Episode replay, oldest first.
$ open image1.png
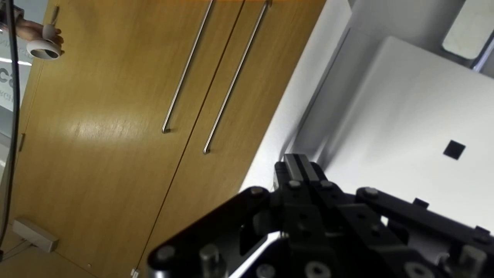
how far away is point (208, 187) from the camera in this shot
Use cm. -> 117 cm
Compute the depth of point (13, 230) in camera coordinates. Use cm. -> 143 cm
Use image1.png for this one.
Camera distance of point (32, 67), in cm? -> 130 cm
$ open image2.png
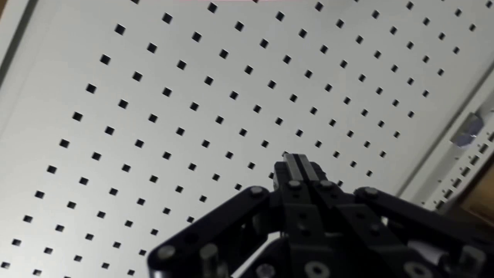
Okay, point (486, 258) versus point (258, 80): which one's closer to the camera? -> point (486, 258)
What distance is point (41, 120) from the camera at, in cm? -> 31 cm
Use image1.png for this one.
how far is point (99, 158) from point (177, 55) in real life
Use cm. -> 63 cm
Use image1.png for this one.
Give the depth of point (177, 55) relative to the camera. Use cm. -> 112 cm
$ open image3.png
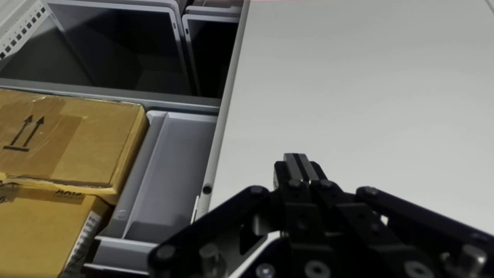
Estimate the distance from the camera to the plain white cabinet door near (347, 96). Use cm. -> 52 cm
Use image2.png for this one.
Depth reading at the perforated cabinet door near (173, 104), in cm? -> 34 cm
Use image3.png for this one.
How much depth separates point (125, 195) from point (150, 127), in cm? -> 8 cm
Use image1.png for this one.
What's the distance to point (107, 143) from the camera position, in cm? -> 125 cm
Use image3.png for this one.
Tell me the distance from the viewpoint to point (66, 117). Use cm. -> 57 cm
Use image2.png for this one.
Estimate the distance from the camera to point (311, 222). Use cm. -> 9 cm
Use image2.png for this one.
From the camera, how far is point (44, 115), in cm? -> 31 cm
